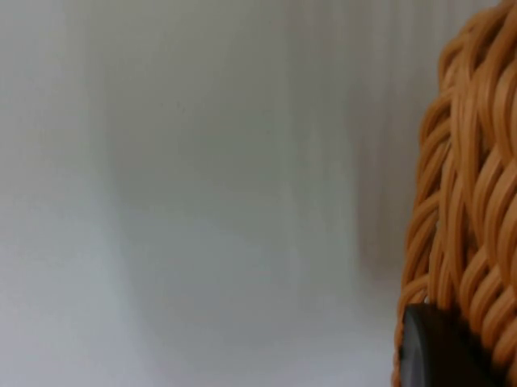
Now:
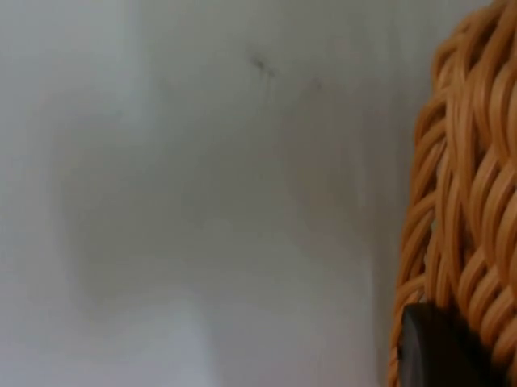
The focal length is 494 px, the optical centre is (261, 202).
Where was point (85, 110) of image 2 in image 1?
out of view
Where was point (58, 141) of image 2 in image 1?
out of view
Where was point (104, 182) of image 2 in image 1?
out of view
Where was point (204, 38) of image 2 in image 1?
out of view
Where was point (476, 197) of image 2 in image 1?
moved
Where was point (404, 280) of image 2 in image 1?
moved
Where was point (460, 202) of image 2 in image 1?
moved
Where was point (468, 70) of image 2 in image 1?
moved
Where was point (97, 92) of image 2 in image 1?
out of view
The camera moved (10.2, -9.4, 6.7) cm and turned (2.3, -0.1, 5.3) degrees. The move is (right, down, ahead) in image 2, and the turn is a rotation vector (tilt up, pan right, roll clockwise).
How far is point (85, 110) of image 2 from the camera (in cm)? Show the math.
Same point in image 1: out of view, so can't triangulate
Depth by eye ≈ 11.2 cm
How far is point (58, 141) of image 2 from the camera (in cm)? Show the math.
Same point in image 1: out of view, so can't triangulate
Depth by eye ≈ 11.1 cm
